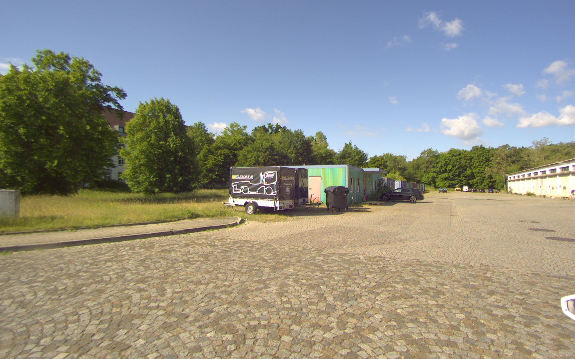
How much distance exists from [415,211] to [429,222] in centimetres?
543

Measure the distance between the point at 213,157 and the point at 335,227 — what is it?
5539 centimetres

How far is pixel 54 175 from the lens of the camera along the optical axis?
2563 cm

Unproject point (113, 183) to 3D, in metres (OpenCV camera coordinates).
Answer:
(-27.17, 0.33, 45.48)

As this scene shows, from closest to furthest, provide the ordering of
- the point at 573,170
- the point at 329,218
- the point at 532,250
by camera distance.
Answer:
the point at 532,250
the point at 329,218
the point at 573,170

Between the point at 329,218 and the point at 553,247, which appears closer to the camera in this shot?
the point at 553,247

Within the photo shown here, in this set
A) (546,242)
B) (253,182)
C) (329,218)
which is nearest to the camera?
(546,242)

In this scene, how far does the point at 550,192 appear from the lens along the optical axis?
45.0 metres

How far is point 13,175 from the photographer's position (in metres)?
22.7

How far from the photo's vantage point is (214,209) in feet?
43.3

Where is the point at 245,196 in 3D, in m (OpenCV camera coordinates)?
(-2.27, 0.74, 15.09)

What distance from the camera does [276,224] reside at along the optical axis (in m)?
11.0

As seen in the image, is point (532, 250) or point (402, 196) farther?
point (402, 196)

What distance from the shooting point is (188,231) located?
32.3ft

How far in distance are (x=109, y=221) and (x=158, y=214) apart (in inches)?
71.6

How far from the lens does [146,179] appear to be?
3560 centimetres

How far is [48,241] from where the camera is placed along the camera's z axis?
7.66 meters

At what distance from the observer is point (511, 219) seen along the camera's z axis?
13.1 m

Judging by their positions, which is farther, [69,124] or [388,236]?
[69,124]

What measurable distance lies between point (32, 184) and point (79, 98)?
789cm

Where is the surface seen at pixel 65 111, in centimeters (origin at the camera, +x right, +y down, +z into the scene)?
(-1682, -505, 2208)

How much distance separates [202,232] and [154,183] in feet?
101

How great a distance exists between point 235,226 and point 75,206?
25.7 feet
